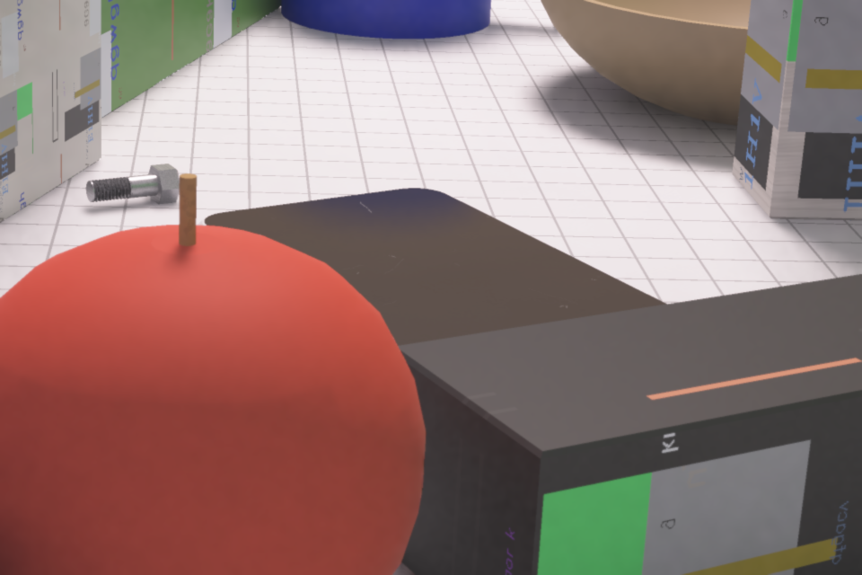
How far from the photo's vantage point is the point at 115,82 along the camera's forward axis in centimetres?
60.8

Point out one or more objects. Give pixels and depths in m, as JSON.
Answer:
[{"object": "bolt", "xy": [138, 186], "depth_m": 0.519}]

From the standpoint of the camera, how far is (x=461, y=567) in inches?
12.55

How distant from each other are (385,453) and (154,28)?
0.383 meters

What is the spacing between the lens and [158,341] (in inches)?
10.46

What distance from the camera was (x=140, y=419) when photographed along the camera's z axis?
262 mm

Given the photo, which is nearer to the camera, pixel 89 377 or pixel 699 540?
pixel 89 377

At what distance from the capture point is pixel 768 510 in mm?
321

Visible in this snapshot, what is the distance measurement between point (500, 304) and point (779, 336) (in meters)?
0.105

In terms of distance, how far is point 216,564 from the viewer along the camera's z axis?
0.865 feet

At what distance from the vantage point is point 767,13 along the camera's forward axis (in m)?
0.545

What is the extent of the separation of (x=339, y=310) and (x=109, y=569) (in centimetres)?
4.9

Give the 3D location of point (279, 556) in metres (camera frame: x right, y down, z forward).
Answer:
(-0.021, 0.036, 0.267)

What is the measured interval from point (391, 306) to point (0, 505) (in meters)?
0.176

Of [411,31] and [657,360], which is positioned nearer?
[657,360]

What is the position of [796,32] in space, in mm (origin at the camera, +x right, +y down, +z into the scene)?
(97, -68, 523)

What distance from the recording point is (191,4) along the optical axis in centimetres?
66.9

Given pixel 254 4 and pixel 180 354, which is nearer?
pixel 180 354
